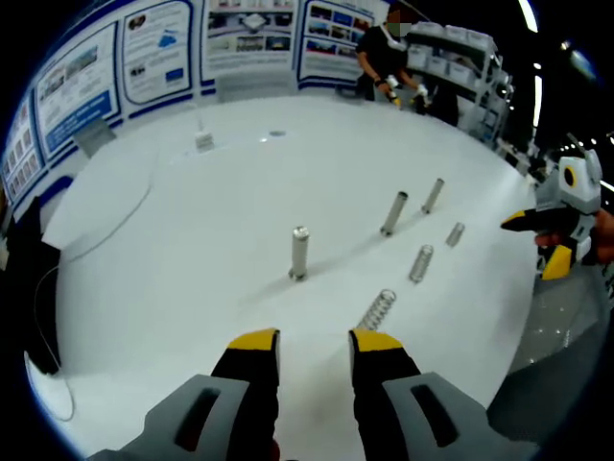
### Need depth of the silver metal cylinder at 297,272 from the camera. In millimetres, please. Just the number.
174

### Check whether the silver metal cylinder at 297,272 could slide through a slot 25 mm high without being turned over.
No.

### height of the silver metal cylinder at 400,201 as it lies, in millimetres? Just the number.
57

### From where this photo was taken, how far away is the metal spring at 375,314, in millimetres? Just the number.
162

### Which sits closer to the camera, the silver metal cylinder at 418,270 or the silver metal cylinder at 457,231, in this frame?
silver metal cylinder at 418,270

